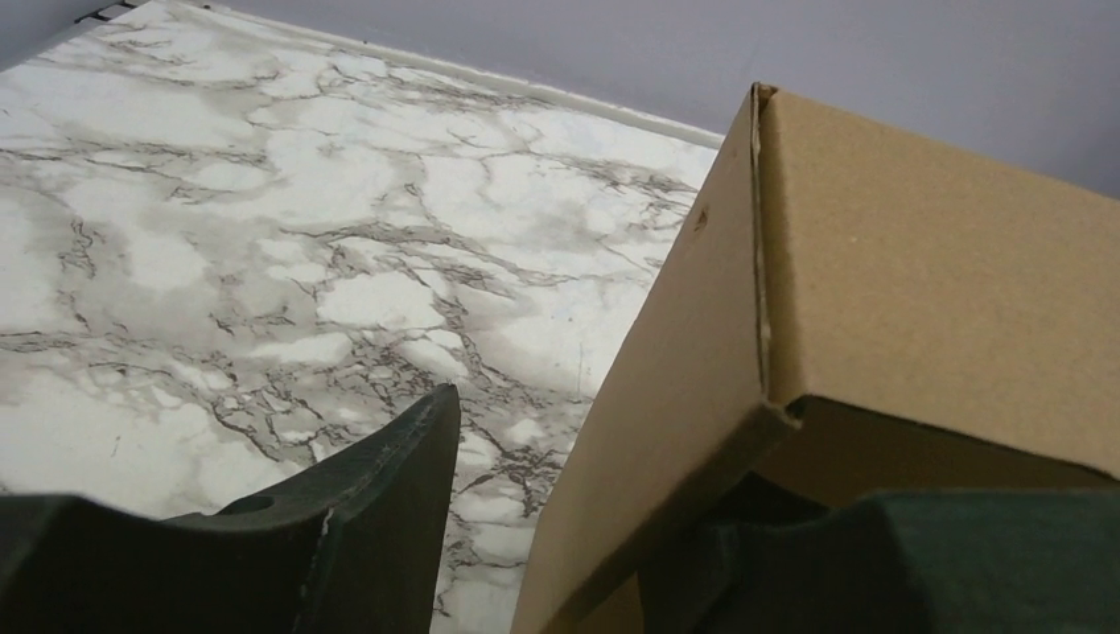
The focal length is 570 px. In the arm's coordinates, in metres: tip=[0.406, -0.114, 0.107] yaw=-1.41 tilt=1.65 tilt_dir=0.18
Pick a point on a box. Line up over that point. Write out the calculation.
Box: pixel (873, 342)
Where the gripper would land: (489, 545)
Offset right in the image ~ 0.023 m
Offset up in the image ~ -0.049 m, ignoring height (the point only appears above the landing spot because of the viewpoint)
Image right, in the arm's axes = (cos(yaw), sin(yaw)) = (cos(-1.41), sin(-1.41)) = (0.160, -0.987)
Image up, in the arm's axes = (-sin(yaw), cos(yaw)) = (0.987, 0.160)
Move = offset right * image right + offset up * image up = 0.023 * (0.160, -0.987) + (-0.049) * (0.987, 0.160) = (-0.045, -0.031) m
Goal = tip + move = (0.406, -0.114) + (-0.045, -0.031) = (0.361, -0.145) m
Length of the move = sqrt((-0.045)**2 + (-0.031)**2) = 0.055 m
Lined up before the move (within 0.02 m)? 0.055 >= 0.02, so no
